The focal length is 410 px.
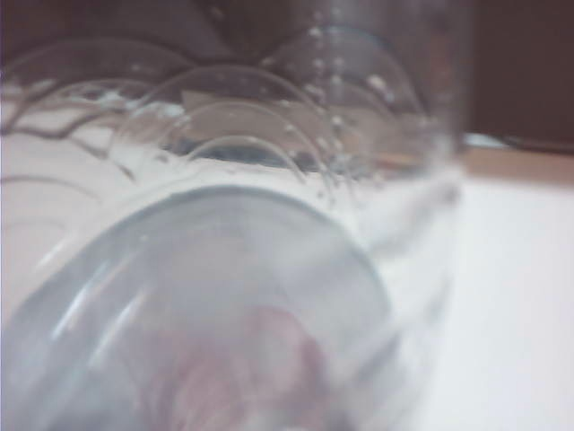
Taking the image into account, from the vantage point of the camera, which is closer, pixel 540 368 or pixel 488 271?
pixel 540 368

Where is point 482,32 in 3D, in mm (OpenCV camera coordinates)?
(222, -212, 479)

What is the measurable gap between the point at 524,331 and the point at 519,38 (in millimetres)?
355

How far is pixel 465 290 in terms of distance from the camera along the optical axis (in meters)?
0.326

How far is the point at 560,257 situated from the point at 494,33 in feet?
0.894

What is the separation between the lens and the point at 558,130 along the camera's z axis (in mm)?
528

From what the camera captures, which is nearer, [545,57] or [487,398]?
[487,398]

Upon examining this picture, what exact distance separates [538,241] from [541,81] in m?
0.227

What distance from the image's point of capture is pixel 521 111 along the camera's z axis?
0.522 metres

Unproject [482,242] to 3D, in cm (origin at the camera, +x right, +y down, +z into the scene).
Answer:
(17.8, 2.7, 38.3)

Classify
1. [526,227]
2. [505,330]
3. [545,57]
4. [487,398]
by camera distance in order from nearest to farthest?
[487,398], [505,330], [526,227], [545,57]

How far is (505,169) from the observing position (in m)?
0.524

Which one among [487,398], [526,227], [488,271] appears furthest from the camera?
[526,227]

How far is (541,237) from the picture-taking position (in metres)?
0.390

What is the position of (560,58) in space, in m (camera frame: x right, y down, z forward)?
(0.314, -0.181, 0.477)

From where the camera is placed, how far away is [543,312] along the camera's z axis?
305mm

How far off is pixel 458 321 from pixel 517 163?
33.1 centimetres

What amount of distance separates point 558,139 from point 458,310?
1.186ft

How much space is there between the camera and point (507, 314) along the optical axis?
0.994 ft

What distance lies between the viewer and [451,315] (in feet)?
0.994

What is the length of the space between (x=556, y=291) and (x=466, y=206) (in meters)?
0.136

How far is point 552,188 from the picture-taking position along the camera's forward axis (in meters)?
0.477
